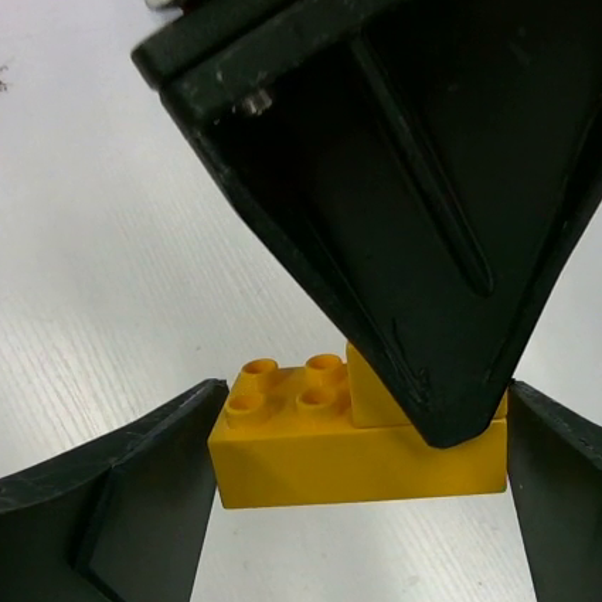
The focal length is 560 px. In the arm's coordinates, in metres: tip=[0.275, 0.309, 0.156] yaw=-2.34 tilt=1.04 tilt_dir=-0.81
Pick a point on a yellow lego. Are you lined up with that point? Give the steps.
Yellow lego: pixel (288, 444)
Where the gripper would land if lowered straight down: (360, 391)
Offset right in the picture ≈ -0.016 m
Offset up in the picture ≈ -0.012 m
Picture right, in the arm's axes = (cos(yaw), sin(yaw)) = (cos(-2.34), sin(-2.34)) = (-0.696, -0.718)
Picture up, in the arm's axes = (-sin(yaw), cos(yaw)) = (0.718, -0.696)
Move = offset right × picture right + offset up × picture up = -0.016 × (-0.696, -0.718) + (-0.012) × (0.718, -0.696) = (0.003, 0.020) m
New position = tip + move = (0.275, 0.309) + (0.003, 0.020) = (0.278, 0.329) m
Distance to move = √(0.003² + 0.020²) = 0.02022 m
Lined up (within 0.02 m)? 0.02022 ≥ 0.02, so no
